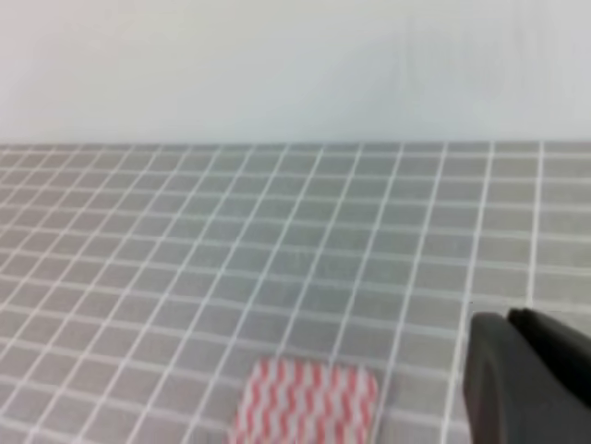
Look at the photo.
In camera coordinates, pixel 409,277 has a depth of 0.501 m.
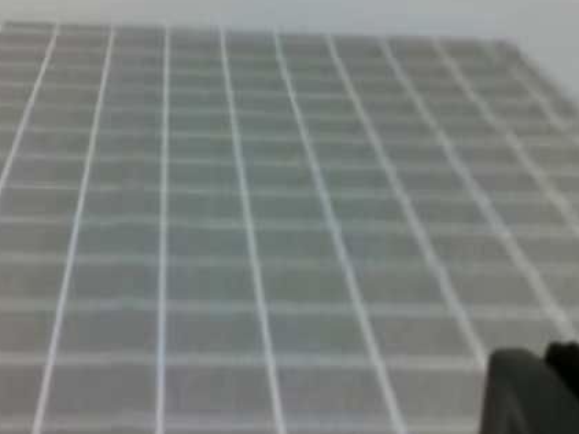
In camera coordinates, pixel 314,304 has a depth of 0.406 m.
